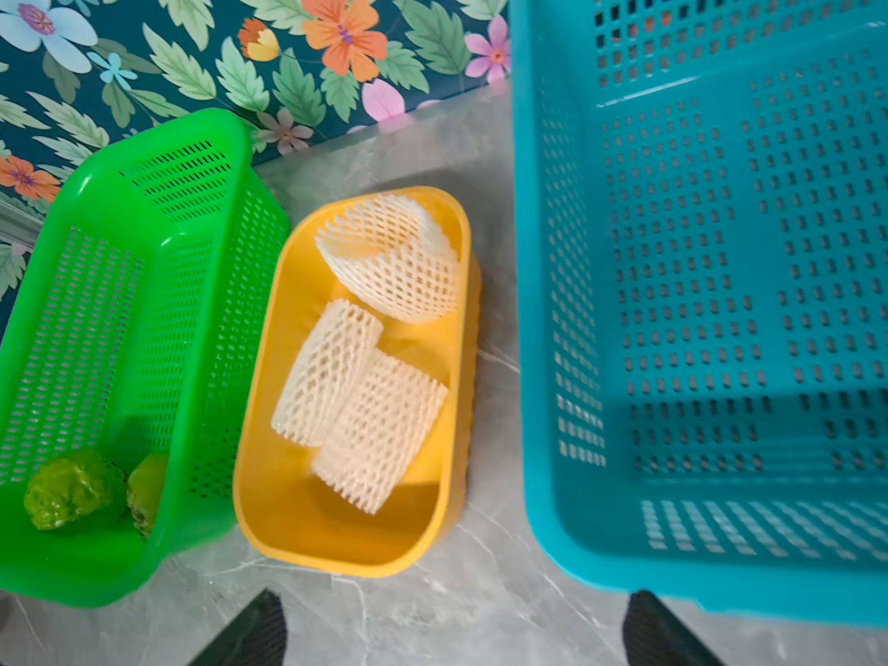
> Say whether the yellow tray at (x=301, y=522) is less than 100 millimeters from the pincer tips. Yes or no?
No
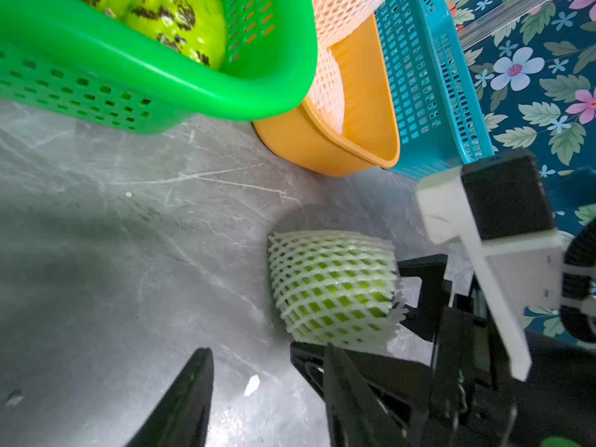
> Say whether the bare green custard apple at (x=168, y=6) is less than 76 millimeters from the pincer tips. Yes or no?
No
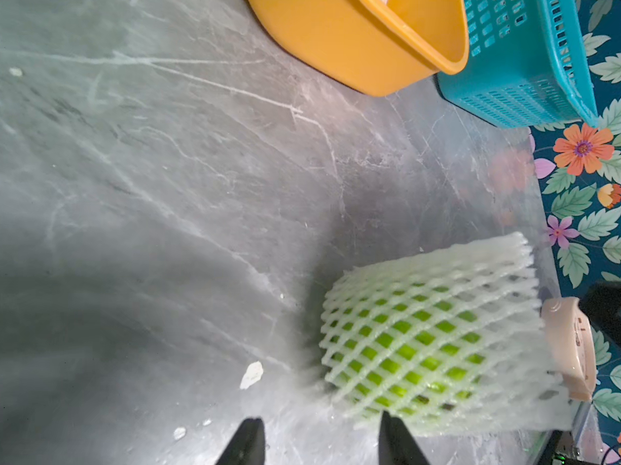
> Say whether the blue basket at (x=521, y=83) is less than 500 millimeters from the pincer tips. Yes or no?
Yes
